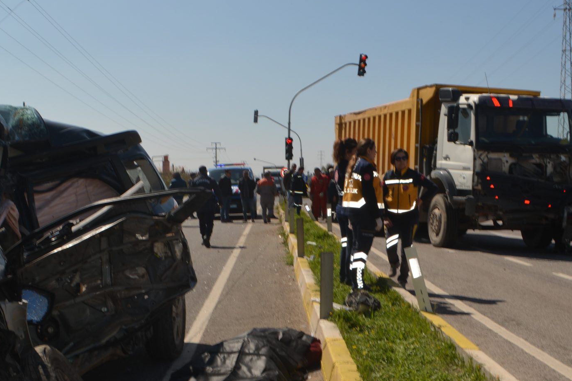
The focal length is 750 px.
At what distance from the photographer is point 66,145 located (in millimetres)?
5530

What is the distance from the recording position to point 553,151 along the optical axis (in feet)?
52.1

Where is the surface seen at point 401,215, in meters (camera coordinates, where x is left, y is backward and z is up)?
(-1.44, -9.42, -0.32)

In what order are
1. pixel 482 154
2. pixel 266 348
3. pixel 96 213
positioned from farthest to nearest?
pixel 482 154 > pixel 266 348 > pixel 96 213

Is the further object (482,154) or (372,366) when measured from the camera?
(482,154)

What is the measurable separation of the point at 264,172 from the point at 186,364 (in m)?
21.9

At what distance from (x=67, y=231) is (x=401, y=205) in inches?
223

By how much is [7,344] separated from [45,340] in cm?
129

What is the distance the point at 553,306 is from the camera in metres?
9.21

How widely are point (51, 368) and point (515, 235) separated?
18.9 m

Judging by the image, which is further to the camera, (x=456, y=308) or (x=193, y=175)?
(x=193, y=175)

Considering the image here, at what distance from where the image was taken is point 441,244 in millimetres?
16440

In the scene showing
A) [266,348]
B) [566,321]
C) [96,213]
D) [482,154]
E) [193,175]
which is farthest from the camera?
[193,175]

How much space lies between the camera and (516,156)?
15541mm

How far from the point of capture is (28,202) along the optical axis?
5299mm

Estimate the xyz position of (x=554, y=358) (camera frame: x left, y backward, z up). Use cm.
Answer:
(-231, -654, -145)

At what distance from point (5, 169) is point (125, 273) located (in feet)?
3.54

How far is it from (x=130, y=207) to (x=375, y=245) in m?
12.8

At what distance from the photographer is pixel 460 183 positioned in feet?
51.6

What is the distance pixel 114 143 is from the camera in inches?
224

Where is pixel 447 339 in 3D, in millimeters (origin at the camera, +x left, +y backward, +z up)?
(-1352, -6347, -1253)

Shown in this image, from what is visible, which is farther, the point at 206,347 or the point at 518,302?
the point at 518,302

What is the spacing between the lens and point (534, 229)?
16.5m
